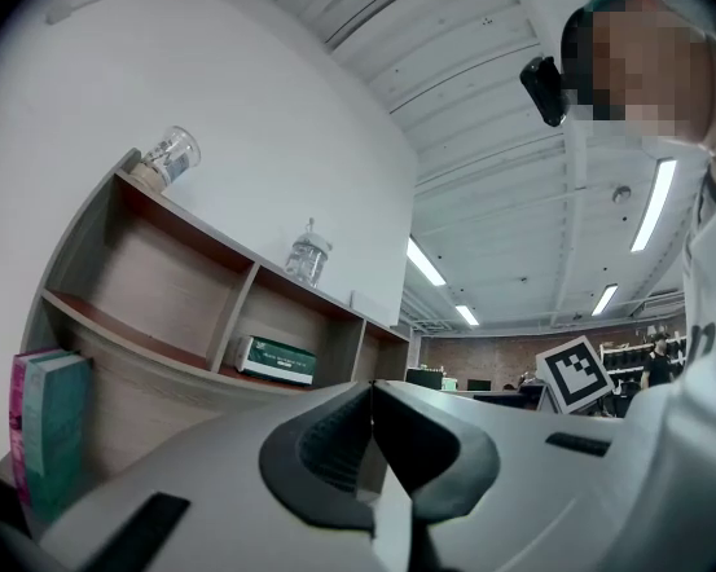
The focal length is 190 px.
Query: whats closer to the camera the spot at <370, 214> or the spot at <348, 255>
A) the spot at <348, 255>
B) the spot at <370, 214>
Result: A) the spot at <348, 255>
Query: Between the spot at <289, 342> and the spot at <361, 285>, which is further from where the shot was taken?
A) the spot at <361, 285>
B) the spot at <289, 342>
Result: A) the spot at <361, 285>
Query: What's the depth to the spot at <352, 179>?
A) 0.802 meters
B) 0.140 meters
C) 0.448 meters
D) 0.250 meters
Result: A) 0.802 meters
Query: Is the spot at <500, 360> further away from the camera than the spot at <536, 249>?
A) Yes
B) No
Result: A) Yes
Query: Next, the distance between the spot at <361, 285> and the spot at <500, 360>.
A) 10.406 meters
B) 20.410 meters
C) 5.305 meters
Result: C) 5.305 meters
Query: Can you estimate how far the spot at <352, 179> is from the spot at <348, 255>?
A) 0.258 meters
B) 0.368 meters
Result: B) 0.368 meters
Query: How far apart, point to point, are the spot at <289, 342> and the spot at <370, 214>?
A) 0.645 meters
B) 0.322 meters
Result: A) 0.645 meters
